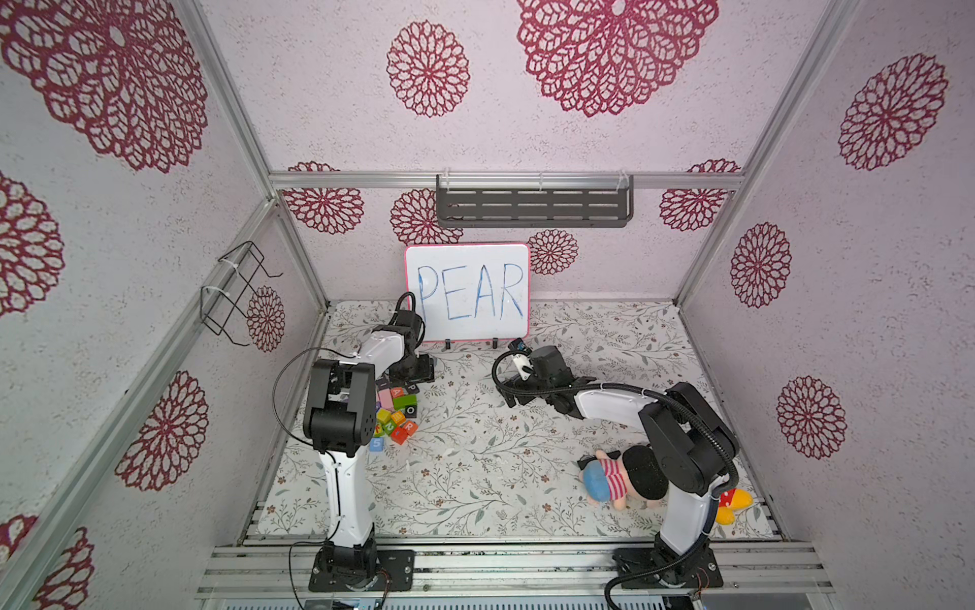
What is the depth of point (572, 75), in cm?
79.0
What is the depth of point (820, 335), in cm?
77.1
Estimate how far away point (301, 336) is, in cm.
115.0
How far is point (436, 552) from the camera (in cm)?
78.4
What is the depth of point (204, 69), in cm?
74.3
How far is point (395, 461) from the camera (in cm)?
90.3
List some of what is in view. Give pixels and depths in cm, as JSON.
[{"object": "yellow plush toy red dress", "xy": [732, 500], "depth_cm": 79.4}, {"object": "long green block", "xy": [400, 402], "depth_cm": 99.5}, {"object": "striped plush doll", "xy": [630, 477], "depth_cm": 80.6}, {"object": "pink framed whiteboard", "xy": [463, 293], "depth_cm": 107.0}]
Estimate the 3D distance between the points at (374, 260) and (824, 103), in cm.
112.1
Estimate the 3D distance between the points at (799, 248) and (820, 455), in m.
0.43
